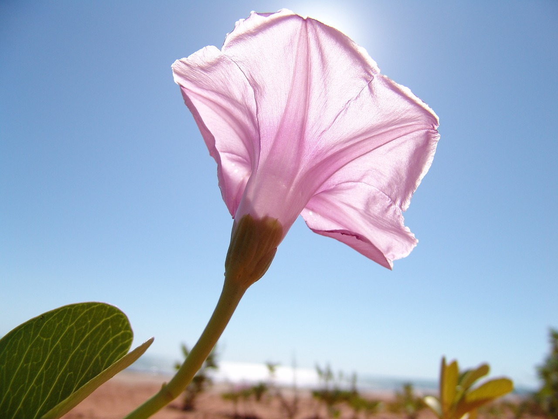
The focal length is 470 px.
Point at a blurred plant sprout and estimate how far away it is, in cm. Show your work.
Position in the image: (198, 379)
Edge pixels: (187, 410), (215, 345)
Apparent size = √((215 - 187)² + (410 - 345)²) = 71 px
Actual size ≈ 12.2 cm
Distance from the camera = focal length · actual size / apparent size = 470 · 12.2 / 71 = 80.8 cm
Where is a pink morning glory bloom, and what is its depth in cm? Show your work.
Position in the image: (311, 132)
Edge pixels: (205, 47), (416, 239)
Apparent size = √((416 - 205)² + (239 - 47)²) = 285 px
Actual size ≈ 6.0 cm
Distance from the camera = focal length · actual size / apparent size = 470 · 6.0 / 285 = 9.9 cm
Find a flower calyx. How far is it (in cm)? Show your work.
Position in the image: (251, 249)
Edge pixels: (236, 284), (267, 217)
Apparent size = √((267 - 236)² + (284 - 217)²) = 74 px
Actual size ≈ 1.4 cm
Distance from the camera = focal length · actual size / apparent size = 470 · 1.4 / 74 = 8.9 cm
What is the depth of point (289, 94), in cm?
9.7
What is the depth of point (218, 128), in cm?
10.2
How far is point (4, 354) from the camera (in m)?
0.077
